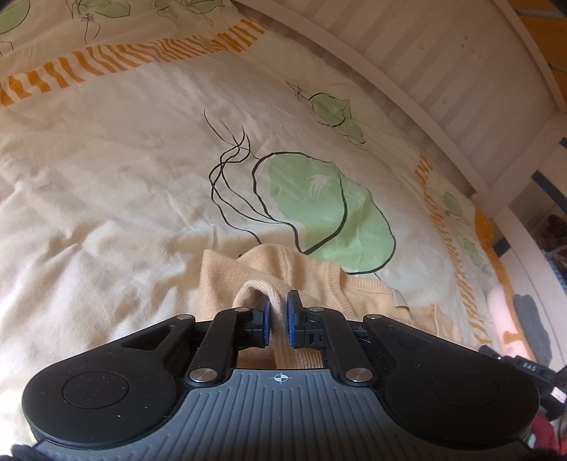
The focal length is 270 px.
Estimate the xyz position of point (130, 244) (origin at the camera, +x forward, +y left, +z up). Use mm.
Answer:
(157, 101, -5)

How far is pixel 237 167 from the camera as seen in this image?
0.30 m

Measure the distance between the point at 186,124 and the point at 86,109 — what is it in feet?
0.43

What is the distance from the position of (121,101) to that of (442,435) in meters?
0.38

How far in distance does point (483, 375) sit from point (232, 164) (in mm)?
301

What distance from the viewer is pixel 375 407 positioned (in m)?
0.05

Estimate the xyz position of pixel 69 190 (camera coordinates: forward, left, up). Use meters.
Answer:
(0.148, 0.156, 0.034)

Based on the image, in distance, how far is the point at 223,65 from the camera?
512mm

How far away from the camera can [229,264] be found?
0.18 meters

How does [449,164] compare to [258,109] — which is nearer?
[258,109]

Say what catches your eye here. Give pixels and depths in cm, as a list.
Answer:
- bed quilt (124, 198): 17.6 cm
- white label (398, 297): 25.7 cm
- small cream knit sweater (312, 280): 23.6 cm

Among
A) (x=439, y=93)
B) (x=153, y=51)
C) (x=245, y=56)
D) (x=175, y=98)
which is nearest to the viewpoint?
(x=175, y=98)

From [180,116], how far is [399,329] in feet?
1.10

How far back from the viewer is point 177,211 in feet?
0.66

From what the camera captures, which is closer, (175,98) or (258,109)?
(175,98)

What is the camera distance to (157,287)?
0.15 meters

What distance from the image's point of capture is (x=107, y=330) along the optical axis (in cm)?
11.6

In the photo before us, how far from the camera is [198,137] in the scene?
29.3cm
